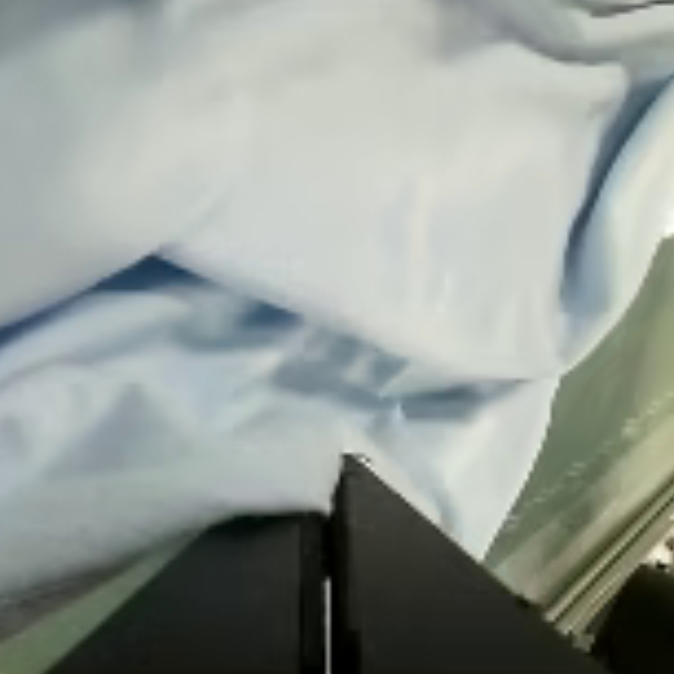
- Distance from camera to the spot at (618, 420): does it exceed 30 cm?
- Yes
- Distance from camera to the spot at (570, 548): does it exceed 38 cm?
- Yes
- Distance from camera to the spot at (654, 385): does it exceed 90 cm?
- No
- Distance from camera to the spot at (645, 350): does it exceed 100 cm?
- No
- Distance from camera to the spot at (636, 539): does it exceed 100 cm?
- No
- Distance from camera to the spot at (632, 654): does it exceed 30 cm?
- Yes
